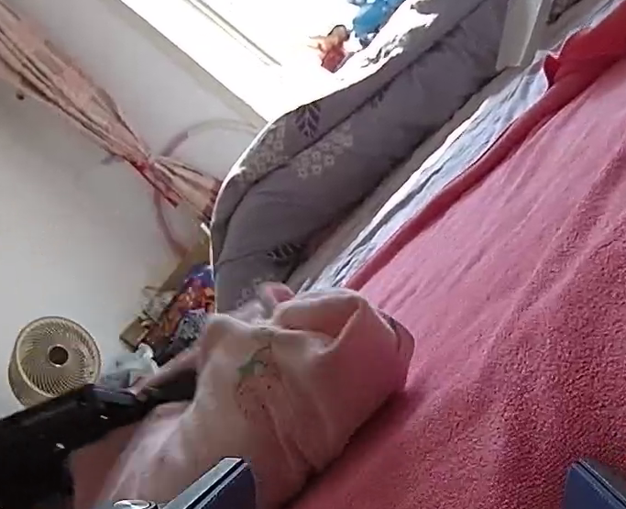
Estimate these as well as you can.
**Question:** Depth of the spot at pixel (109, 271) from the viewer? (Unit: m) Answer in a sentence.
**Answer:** The camera sees the spot at pixel (109, 271) at a depth of 2.775 m.

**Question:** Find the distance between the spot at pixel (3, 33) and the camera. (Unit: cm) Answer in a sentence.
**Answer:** The distance between the lens and the spot at pixel (3, 33) is 273.5 cm.

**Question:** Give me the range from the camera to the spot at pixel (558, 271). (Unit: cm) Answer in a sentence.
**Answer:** The spot at pixel (558, 271) is at a depth of 23.2 cm.

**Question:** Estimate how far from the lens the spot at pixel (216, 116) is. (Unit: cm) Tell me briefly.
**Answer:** The depth of the spot at pixel (216, 116) is 284.7 cm.

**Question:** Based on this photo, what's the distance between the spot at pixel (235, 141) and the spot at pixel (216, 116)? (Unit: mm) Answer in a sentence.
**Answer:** The real-world distance between the spot at pixel (235, 141) and the spot at pixel (216, 116) is approximately 135 mm.

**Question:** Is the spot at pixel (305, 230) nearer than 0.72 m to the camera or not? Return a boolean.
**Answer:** False

